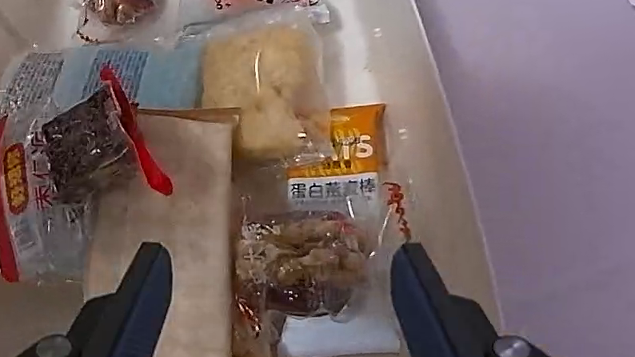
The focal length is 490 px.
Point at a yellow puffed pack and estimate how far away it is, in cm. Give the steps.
Pixel: (264, 78)
Edge pixels: (201, 94), (323, 81)
Apparent span = √((323 − 201)² + (94 − 81)²) = 123 px
Actual span ≈ 6.1 cm
Depth = focal length × actual span / apparent span = 490 × 6.1 / 123 = 24.3 cm
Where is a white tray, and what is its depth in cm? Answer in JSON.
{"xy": [406, 22], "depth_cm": 19.6}
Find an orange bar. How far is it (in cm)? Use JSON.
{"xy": [335, 166], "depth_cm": 22.3}
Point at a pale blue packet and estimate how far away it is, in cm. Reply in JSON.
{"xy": [88, 71], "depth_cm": 24.0}
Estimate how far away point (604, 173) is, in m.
0.236
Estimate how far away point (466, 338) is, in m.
0.075
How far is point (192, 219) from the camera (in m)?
0.187
